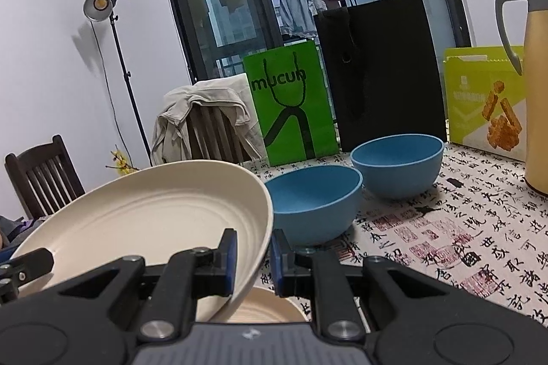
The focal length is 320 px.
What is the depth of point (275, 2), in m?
2.717
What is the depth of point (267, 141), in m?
0.770
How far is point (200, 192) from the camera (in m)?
0.214
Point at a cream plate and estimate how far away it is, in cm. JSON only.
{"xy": [157, 212], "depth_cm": 21.3}
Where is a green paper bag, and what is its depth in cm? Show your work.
Location: (285, 77)
Edges: (257, 113), (327, 95)
Span in the image = √((327 − 257)² + (113 − 95)²) = 72 px
Actual span ≈ 17.2 cm
Depth = focal length × actual span ÷ span in the image = 320 × 17.2 ÷ 72 = 76.4 cm
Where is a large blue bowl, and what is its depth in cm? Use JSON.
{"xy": [305, 218], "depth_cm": 34.9}
